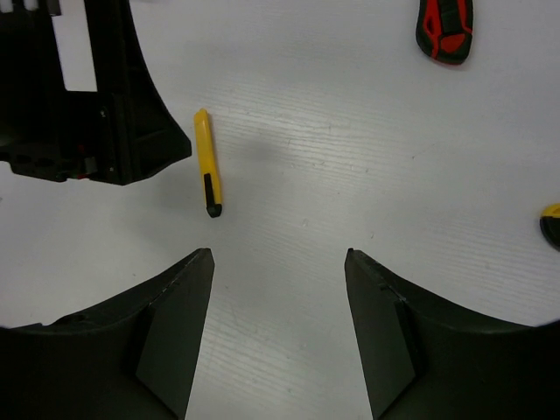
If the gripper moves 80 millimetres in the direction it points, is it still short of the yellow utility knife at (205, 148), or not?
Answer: yes
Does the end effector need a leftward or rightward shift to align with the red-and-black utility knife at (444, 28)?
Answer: Looks like right.
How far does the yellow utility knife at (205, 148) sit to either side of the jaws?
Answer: About 2.6 inches left, I think.
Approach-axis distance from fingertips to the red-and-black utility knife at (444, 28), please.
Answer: About 7.3 inches along the axis.
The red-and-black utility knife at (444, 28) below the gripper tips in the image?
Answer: No.
